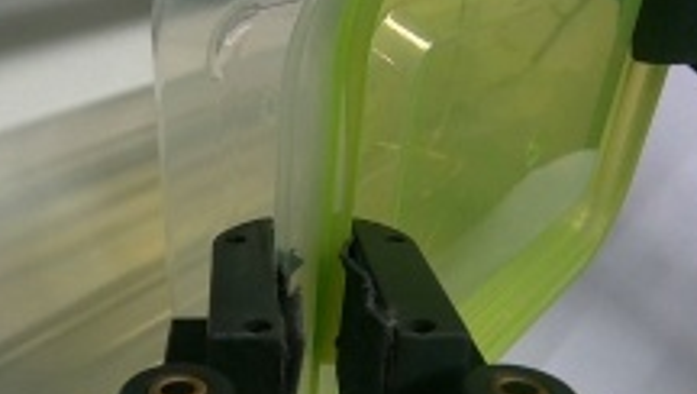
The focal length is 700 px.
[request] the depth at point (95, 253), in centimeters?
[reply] ~17.0 centimeters
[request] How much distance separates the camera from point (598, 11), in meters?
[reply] ~0.200 meters
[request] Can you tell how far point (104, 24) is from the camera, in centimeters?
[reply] ~22.3 centimeters
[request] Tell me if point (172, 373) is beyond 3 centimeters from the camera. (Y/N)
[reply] Y
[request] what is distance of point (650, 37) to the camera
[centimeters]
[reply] ~19.8 centimeters
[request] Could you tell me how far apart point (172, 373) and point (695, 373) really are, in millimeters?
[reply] ~271 millimeters
